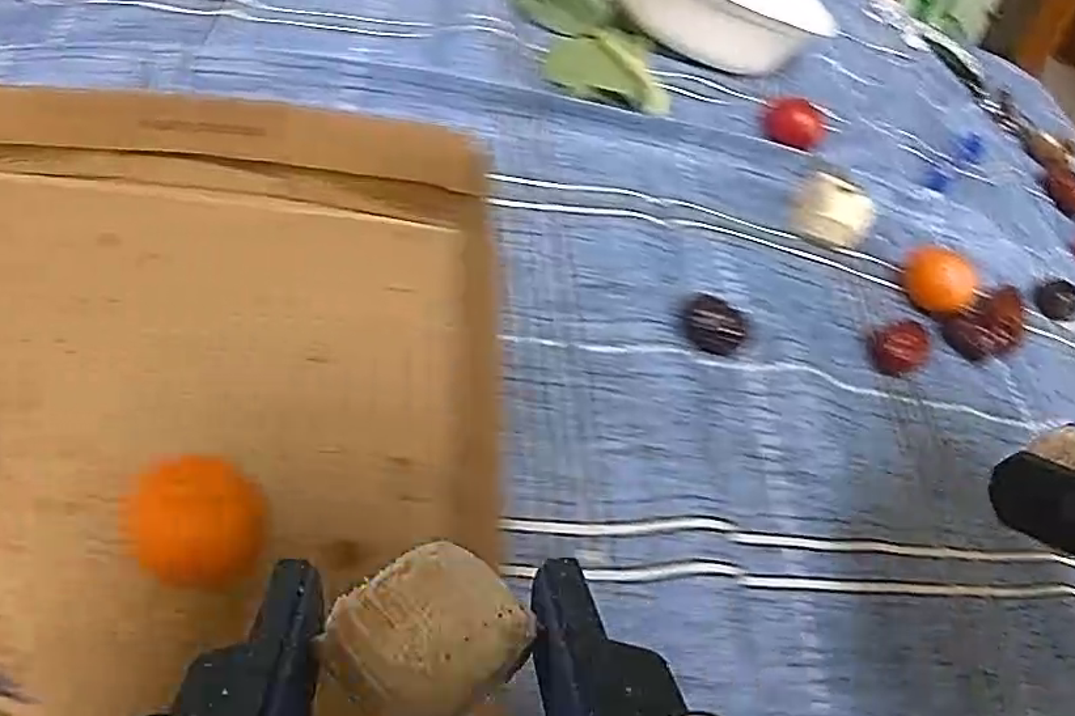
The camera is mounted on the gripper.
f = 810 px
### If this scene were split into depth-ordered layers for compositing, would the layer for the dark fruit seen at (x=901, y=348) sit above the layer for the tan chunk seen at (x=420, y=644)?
no

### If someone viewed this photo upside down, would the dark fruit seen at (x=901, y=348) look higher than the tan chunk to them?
no

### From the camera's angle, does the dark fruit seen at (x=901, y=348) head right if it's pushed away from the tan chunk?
yes

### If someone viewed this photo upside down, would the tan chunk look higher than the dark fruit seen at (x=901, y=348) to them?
yes

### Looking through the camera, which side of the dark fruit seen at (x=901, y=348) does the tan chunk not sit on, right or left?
right

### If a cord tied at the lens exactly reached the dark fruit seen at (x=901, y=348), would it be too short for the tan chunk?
no

